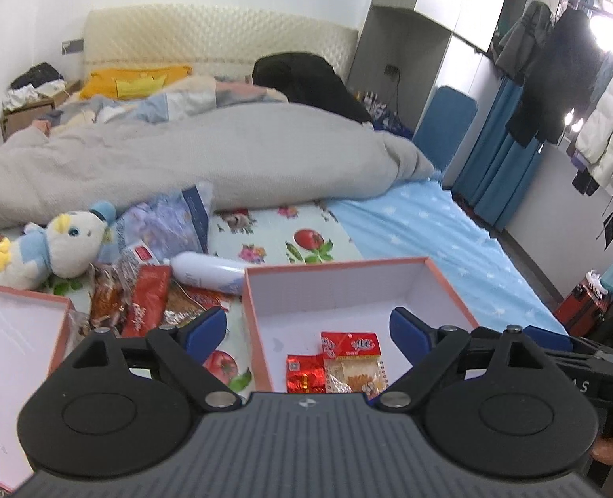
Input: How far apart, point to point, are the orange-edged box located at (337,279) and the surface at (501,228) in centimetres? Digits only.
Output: 226.6
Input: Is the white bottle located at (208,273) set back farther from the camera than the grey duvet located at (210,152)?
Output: no
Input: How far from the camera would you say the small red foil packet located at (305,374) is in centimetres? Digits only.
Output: 41.2
